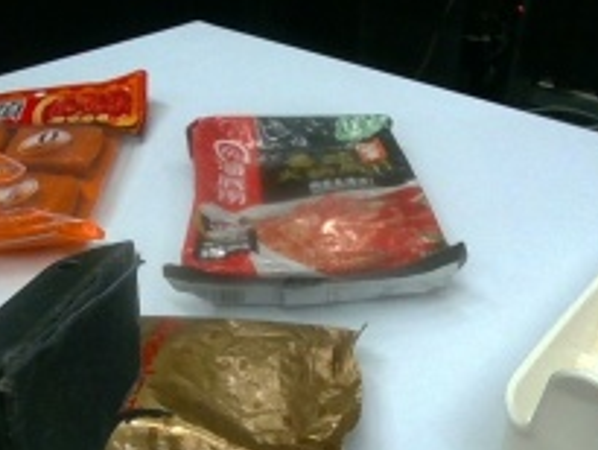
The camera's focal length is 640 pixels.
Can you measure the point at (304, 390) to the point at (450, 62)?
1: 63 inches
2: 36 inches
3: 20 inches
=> 1: 63 inches
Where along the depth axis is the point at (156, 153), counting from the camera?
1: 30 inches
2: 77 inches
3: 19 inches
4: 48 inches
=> 3: 19 inches
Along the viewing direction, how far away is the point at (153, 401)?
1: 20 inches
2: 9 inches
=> 2: 9 inches
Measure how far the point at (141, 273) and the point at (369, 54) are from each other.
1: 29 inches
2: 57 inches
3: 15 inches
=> 2: 57 inches
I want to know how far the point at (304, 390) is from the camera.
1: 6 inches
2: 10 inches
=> 2: 10 inches
